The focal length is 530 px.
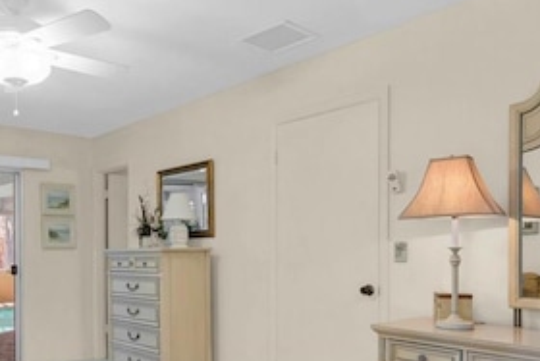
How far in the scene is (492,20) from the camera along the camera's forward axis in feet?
9.91

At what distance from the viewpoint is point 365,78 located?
3445mm

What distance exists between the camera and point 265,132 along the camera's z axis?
3.94 m

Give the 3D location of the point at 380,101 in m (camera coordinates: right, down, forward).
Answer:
(0.59, -0.43, 3.36)

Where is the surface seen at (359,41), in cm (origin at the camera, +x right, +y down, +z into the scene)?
(48, -79, 350)

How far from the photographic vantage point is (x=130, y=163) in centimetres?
507

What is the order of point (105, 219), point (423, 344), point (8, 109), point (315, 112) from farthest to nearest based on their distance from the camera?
point (105, 219)
point (8, 109)
point (315, 112)
point (423, 344)

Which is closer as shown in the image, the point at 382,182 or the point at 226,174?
the point at 382,182

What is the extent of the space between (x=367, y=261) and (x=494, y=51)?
1231 mm

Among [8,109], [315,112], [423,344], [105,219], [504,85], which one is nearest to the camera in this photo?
[423,344]

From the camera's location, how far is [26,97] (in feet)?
13.4

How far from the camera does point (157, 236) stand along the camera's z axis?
4515 millimetres

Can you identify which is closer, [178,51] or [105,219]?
[178,51]

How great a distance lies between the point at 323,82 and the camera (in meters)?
3.65

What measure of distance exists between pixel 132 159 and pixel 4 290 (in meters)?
1.82

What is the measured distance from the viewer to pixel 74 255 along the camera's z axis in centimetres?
520

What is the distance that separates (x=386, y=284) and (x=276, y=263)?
2.72 feet

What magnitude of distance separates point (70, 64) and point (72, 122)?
94.5 inches

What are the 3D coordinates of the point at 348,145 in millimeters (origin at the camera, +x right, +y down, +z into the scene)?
(435, -188, 3481)

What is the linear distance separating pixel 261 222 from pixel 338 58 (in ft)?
3.88

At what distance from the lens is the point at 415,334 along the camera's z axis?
8.20ft

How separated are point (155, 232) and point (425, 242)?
227cm

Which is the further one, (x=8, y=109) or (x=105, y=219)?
(x=105, y=219)
